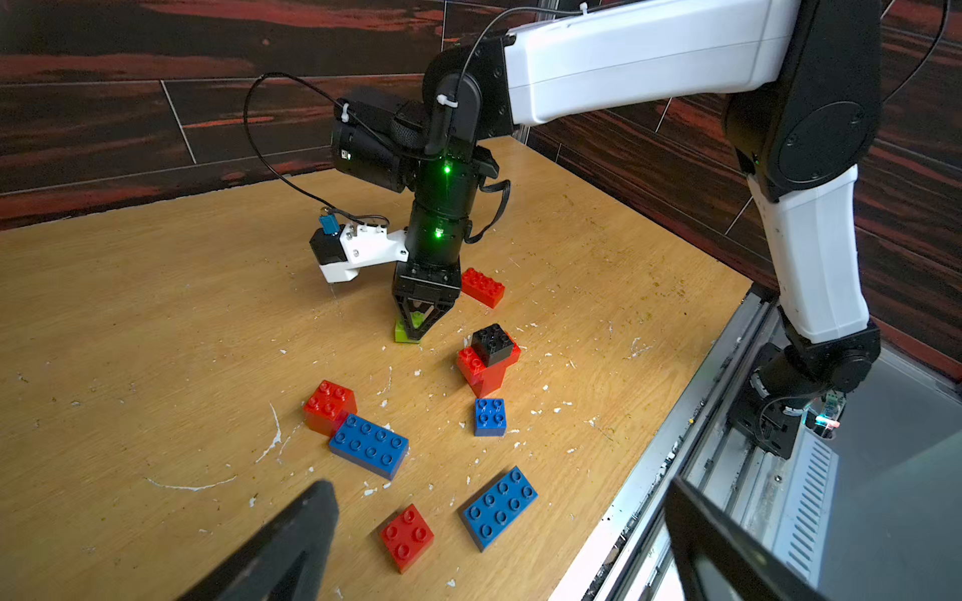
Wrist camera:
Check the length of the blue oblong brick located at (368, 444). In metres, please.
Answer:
Estimated 0.07 m.
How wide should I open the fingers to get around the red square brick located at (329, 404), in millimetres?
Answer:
About 37 mm across.
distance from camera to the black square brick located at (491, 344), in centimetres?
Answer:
Somewhere near 34 cm.
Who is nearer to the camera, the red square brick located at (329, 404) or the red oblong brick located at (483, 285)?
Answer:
The red square brick sits closer.
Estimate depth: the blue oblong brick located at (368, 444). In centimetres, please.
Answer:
That's 31 cm.
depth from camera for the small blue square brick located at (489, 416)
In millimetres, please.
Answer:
Roughly 349 mm.
